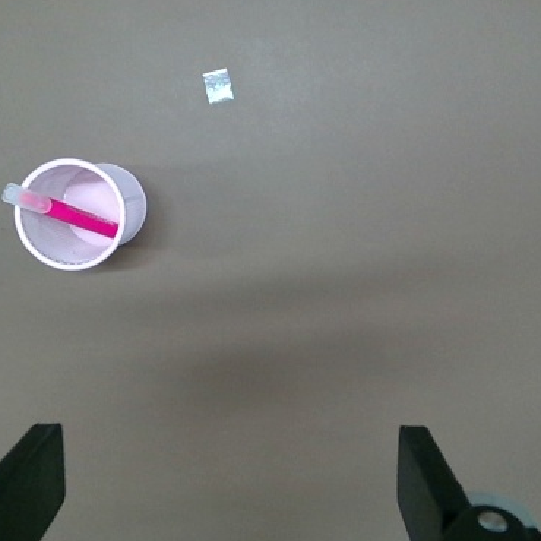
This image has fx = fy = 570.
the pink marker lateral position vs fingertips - left by 0.185 meters
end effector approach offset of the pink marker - 0.277 meters
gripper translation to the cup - left by 0.165 meters, up by 0.010 meters, forward by 0.315 meters
